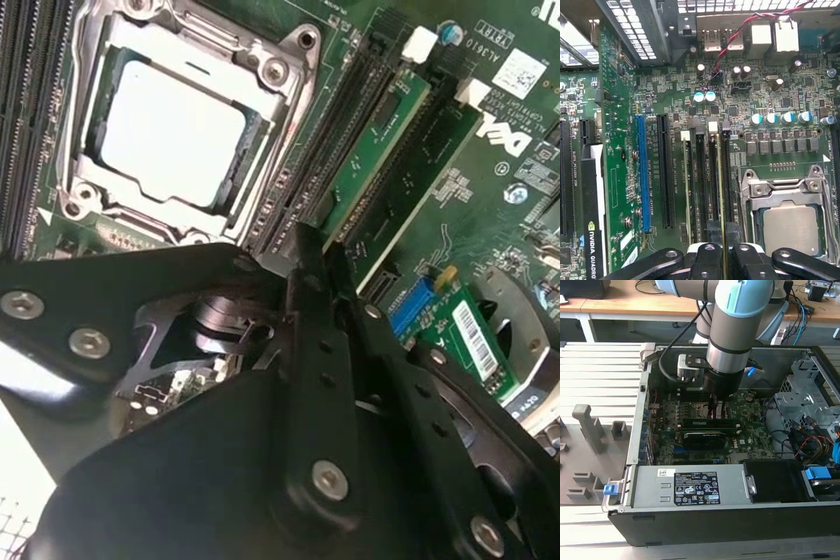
[request] Let me know the depth of the processor socket at column 791, row 224.
[reply] About 17.9 centimeters
[request] Let me know the depth of pixel column 589, row 111.
[reply] About 19.3 centimeters
[request] What's the range from the camera to pixel column 658, row 25?
[reply] About 14.2 centimeters
[request] Compare pixel column 590, row 241 with pixel column 795, row 113: which one is closer to the camera?
[reply] Pixel column 590, row 241
[request] How far is pixel column 580, row 106 from me, looking through this camera?
[reply] About 19.4 centimeters
[request] What depth does the camera see pixel column 677, row 225 at?
[reply] About 18.7 centimeters
[request] how far away is pixel column 664, row 219 from the camera in this shot
[reply] About 18.2 centimeters
[request] I'm wondering how far pixel column 677, row 225 is from the processor socket at column 791, row 224.
[reply] About 9.2 centimeters
